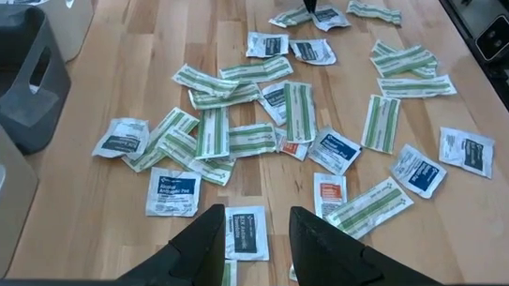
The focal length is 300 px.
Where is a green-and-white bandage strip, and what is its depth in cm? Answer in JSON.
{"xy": [211, 148], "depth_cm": 31.4}
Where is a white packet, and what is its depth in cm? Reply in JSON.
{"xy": [417, 172], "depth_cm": 32.0}
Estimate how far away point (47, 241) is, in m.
0.27
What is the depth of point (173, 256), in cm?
6.8
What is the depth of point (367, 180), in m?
0.31
